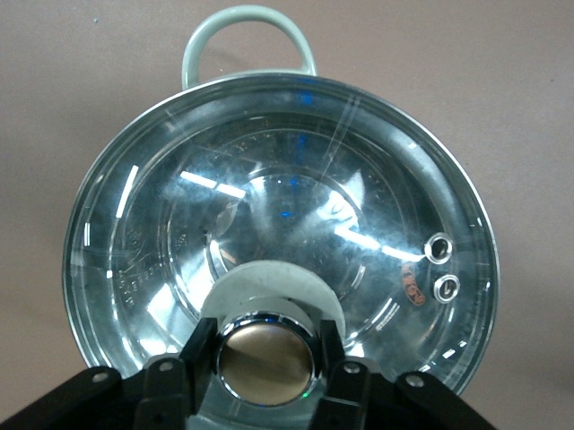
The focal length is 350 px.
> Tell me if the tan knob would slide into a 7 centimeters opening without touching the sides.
Yes
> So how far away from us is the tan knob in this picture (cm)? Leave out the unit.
13.4
